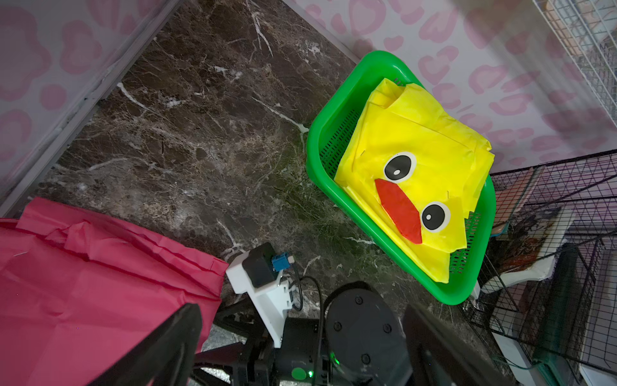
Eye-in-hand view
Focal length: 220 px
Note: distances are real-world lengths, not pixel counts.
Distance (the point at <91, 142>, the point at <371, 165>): 39.0 centimeters.
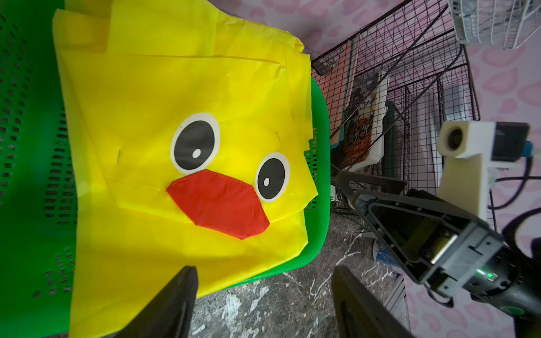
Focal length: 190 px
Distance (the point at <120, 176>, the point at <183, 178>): 5.0 centimeters.
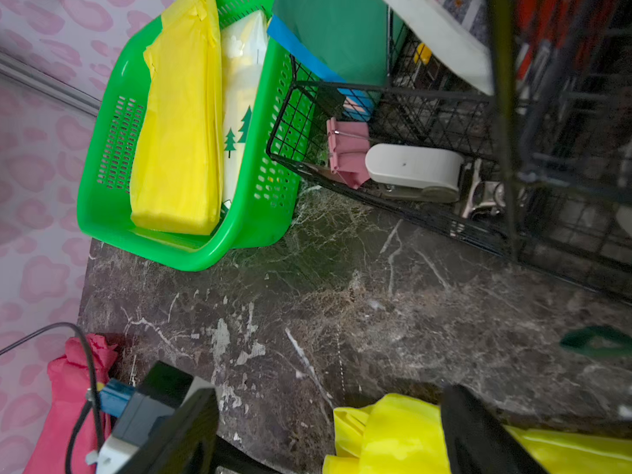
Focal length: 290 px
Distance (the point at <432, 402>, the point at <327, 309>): 10.6 centimeters.
